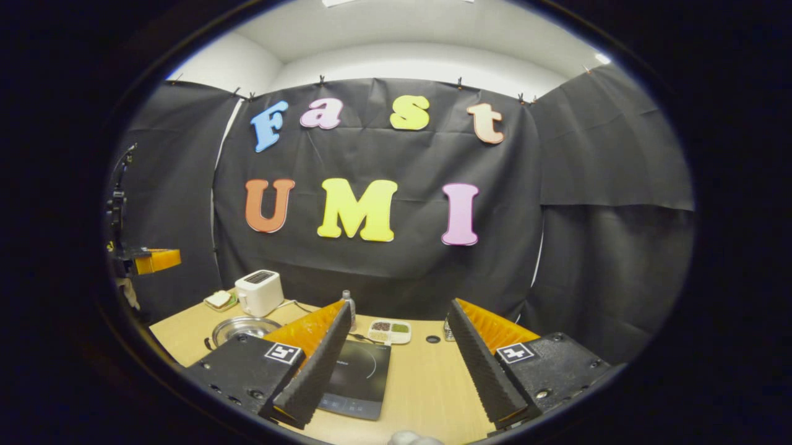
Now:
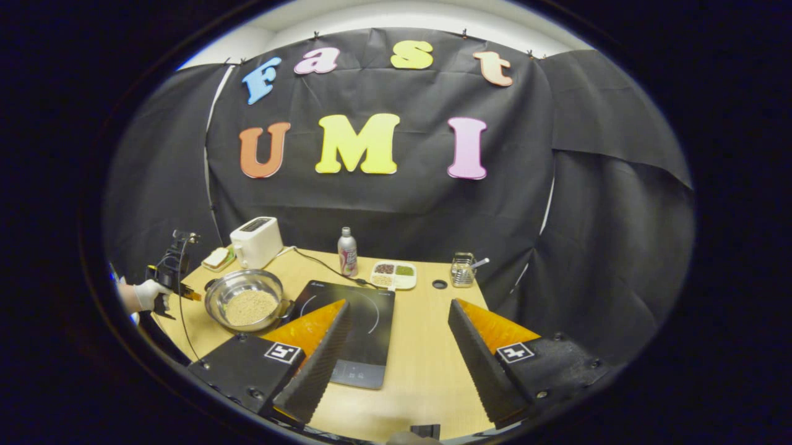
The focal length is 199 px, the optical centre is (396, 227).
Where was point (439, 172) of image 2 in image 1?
[434, 240]
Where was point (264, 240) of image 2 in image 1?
[267, 292]
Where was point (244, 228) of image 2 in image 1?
[248, 279]
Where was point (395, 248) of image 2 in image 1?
[391, 308]
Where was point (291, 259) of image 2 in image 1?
[292, 311]
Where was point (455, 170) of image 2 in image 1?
[448, 237]
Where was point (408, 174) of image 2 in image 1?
[404, 242]
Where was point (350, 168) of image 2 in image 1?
[350, 234]
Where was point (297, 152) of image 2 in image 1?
[300, 213]
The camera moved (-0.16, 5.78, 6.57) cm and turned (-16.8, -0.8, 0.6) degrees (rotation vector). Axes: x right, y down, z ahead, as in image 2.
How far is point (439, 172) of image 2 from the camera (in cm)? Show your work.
In image 1: (434, 240)
Lens distortion: too large to triangulate
Depth by eye ≈ 76.7 cm
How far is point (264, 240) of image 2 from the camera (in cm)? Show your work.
In image 1: (267, 292)
Lens distortion: too large to triangulate
Depth by eye ≈ 68.7 cm
